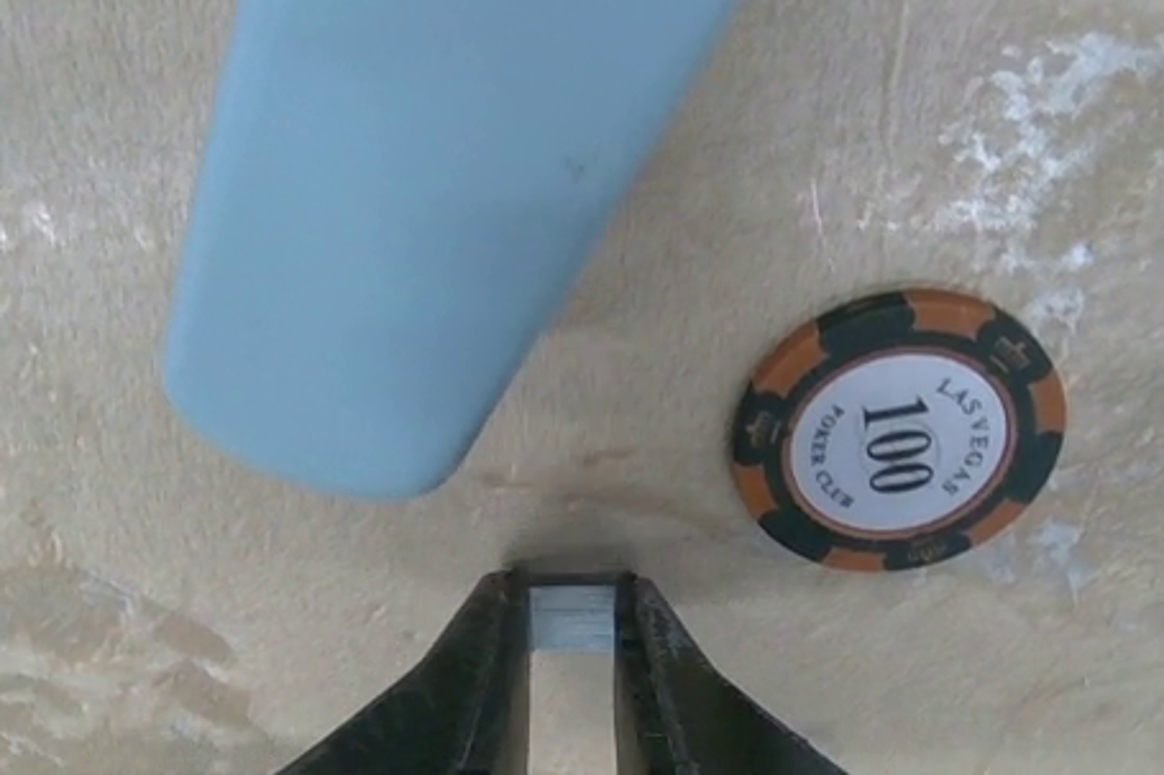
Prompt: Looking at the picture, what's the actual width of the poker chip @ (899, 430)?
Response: Just about 39 mm.

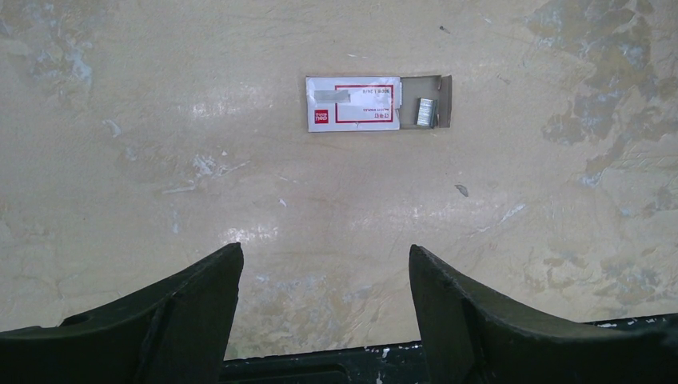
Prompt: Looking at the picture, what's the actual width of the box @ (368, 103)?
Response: Just about 38 mm.

